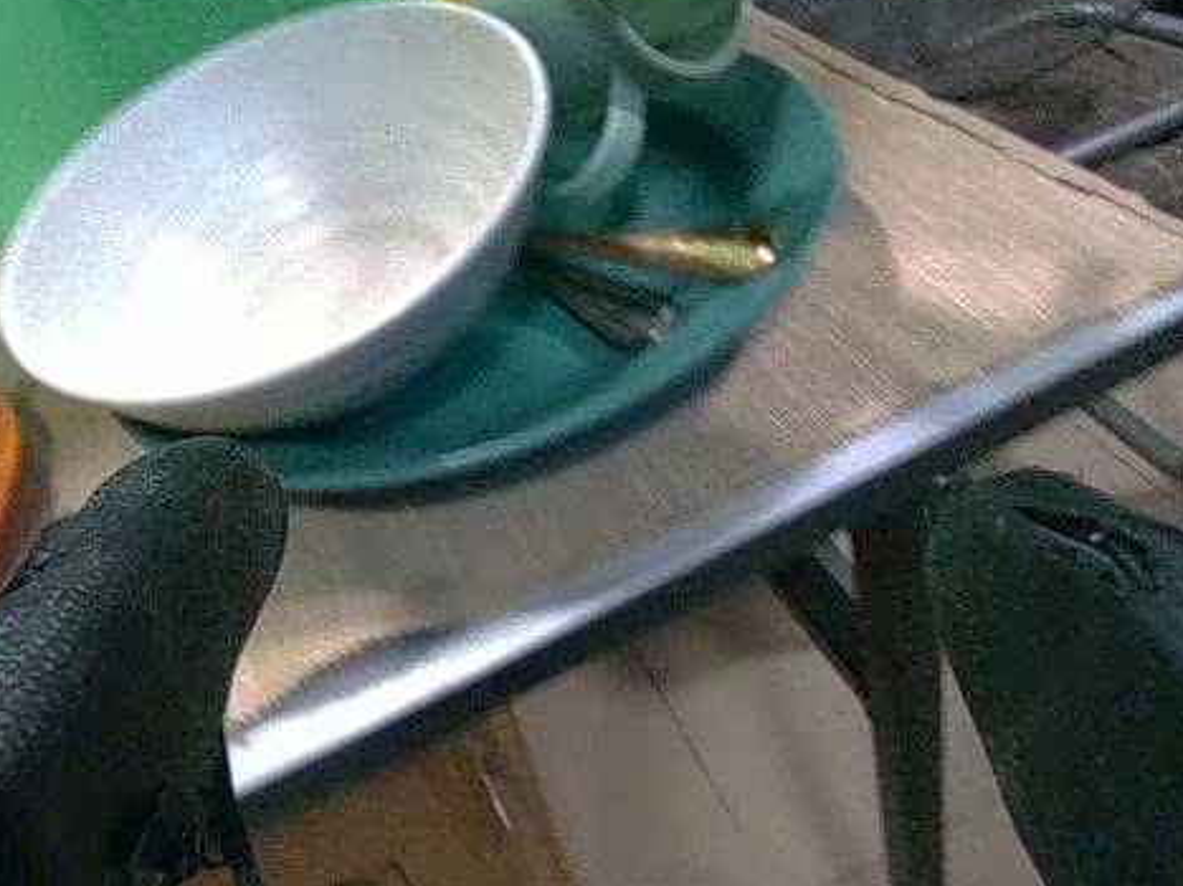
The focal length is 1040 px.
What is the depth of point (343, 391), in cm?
24.2
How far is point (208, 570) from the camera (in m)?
0.082
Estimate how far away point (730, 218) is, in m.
0.284
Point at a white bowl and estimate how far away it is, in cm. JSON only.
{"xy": [282, 218], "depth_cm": 32.1}
